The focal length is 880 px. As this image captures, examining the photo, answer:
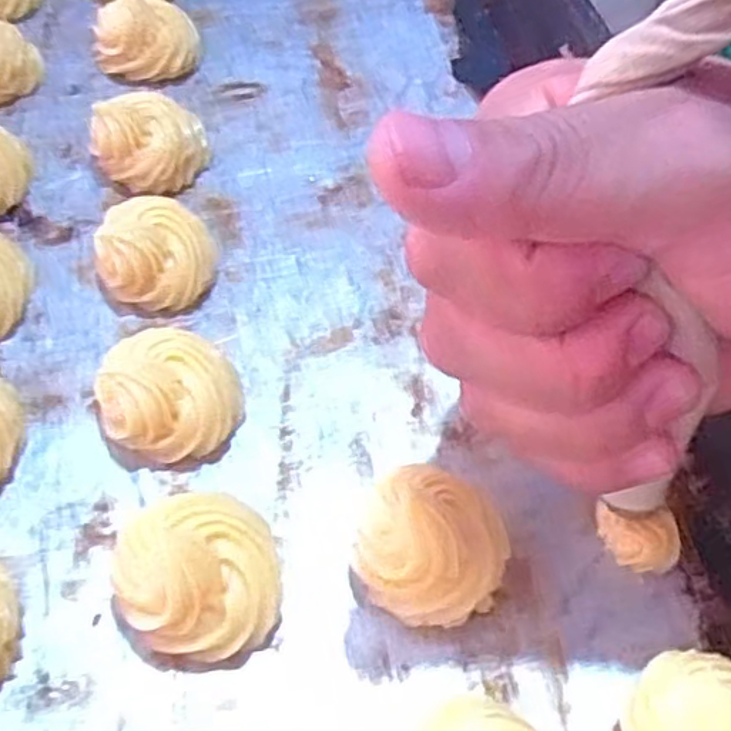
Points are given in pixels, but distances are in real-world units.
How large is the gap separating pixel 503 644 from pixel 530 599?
0.047 ft

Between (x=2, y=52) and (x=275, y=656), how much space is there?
25.3cm

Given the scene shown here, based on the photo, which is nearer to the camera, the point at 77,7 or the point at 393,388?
the point at 393,388

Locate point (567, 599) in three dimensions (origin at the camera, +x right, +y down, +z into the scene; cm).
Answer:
(5.1, 5.8, 22.6)

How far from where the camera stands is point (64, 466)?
24.3 cm

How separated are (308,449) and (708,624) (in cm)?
11.1

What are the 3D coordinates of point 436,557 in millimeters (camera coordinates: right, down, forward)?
(16, 44, 204)

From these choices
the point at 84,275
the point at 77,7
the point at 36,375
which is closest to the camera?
the point at 36,375

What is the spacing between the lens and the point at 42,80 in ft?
1.119

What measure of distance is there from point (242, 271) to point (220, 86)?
10.2 cm

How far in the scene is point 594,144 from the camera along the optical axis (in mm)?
147

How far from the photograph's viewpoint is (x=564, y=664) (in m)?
0.215

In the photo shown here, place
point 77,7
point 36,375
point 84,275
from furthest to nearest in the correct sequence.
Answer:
point 77,7
point 84,275
point 36,375

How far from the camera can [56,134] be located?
0.328 m

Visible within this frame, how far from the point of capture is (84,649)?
213 millimetres

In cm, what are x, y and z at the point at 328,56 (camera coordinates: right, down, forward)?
(-1.5, -12.9, 36.3)

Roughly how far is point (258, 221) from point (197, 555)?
134mm

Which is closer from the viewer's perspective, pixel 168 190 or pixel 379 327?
pixel 379 327

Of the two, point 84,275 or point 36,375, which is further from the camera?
point 84,275

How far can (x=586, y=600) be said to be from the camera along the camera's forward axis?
22.6 centimetres

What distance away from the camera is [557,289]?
16.3 cm

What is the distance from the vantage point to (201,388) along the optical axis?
0.243 meters

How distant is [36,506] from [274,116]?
7.06 inches
